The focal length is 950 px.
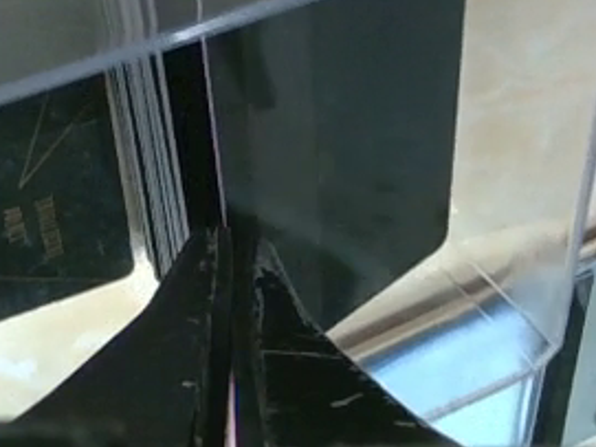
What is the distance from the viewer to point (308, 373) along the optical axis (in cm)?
9.2

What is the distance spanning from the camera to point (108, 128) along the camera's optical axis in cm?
16.7

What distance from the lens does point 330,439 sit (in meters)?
0.076

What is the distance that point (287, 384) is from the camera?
0.290ft

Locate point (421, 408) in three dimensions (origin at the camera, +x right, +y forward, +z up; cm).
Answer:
(3.4, 28.1, -5.2)

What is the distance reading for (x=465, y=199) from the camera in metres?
0.245

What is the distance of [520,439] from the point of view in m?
0.323

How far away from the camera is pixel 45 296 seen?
18.7 centimetres

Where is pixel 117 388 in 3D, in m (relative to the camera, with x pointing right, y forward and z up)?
(-0.016, 0.086, -0.015)

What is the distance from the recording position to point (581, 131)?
0.825 feet

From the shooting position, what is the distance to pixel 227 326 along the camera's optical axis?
10.5 cm

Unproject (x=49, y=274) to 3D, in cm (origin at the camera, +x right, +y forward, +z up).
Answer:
(-4.9, 18.3, -1.0)
